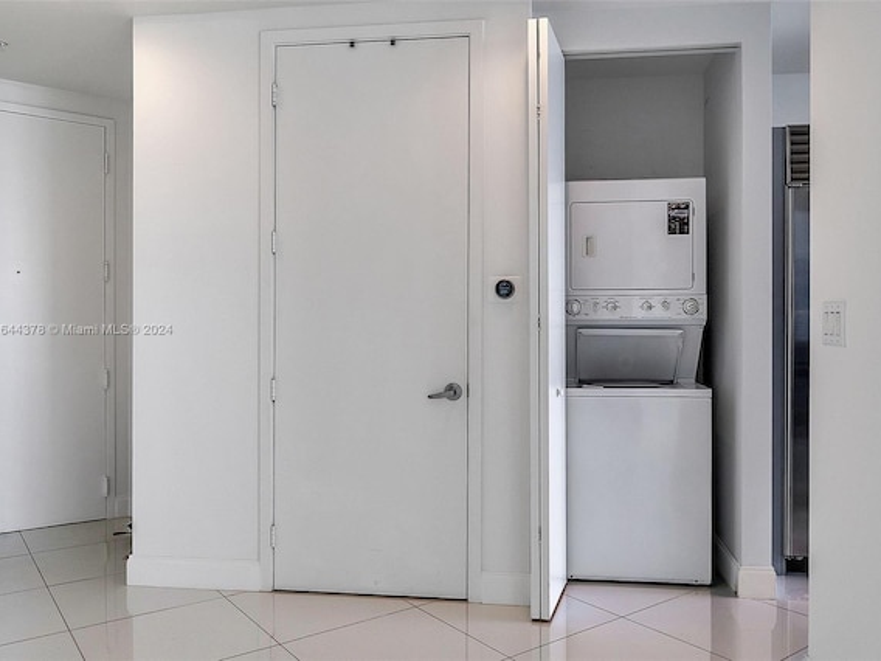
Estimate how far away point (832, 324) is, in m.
2.008
